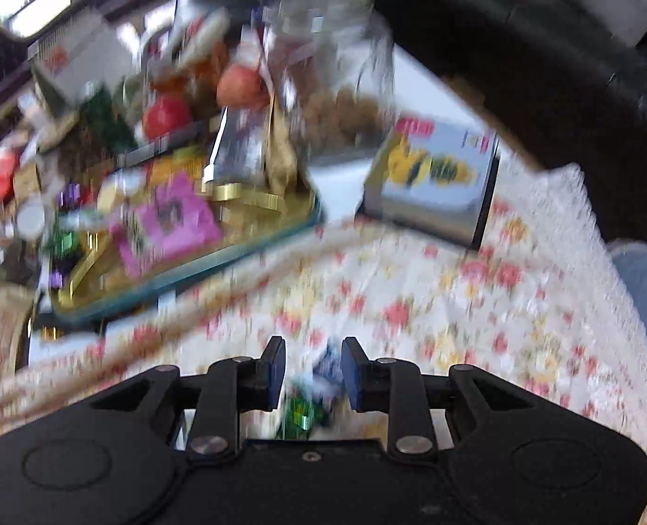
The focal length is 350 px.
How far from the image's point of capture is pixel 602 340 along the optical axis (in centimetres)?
23.4

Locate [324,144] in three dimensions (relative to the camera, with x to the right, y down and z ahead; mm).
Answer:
(1, -132, 376)

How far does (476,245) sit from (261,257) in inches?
7.75

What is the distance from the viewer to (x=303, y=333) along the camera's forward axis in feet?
0.946

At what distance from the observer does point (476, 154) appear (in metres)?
0.322

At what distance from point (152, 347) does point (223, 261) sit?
10.8 centimetres

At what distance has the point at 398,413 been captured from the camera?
6.9 centimetres

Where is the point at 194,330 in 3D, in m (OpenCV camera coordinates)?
(-0.118, 0.063, 0.303)

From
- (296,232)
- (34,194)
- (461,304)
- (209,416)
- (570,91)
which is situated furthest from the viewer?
(570,91)

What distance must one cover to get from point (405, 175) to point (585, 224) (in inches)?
8.11

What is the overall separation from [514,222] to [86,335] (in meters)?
0.451

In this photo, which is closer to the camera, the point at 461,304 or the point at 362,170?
the point at 461,304

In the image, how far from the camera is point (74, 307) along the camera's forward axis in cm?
26.9

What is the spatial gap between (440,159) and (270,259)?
19.2cm

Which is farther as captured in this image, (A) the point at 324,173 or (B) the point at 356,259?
(A) the point at 324,173

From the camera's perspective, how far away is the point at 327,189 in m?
0.376

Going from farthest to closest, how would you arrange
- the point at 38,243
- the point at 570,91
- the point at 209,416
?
the point at 570,91 → the point at 38,243 → the point at 209,416

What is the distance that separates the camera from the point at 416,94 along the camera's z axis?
0.457 m

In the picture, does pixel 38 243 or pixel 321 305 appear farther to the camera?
pixel 38 243

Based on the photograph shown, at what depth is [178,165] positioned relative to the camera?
0.333 metres

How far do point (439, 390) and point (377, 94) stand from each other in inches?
12.58

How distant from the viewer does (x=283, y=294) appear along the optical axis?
12.24 inches

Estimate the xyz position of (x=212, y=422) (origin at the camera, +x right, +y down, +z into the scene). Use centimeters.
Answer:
(-2.3, 3.3, 6.4)
